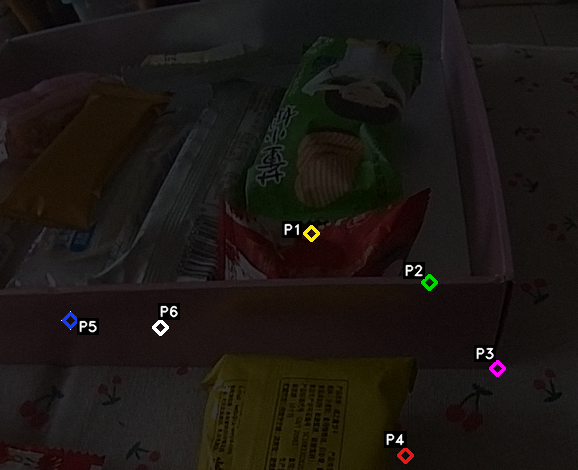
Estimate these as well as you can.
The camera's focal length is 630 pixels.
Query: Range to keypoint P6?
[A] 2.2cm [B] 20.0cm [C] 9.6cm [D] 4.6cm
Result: B
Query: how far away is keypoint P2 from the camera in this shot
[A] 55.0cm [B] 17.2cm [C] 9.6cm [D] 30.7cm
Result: B
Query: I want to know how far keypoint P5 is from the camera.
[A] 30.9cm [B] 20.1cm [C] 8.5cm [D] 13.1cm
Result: B
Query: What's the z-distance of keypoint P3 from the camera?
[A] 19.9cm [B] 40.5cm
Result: A
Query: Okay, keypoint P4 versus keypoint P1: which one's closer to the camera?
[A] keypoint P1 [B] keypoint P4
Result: B
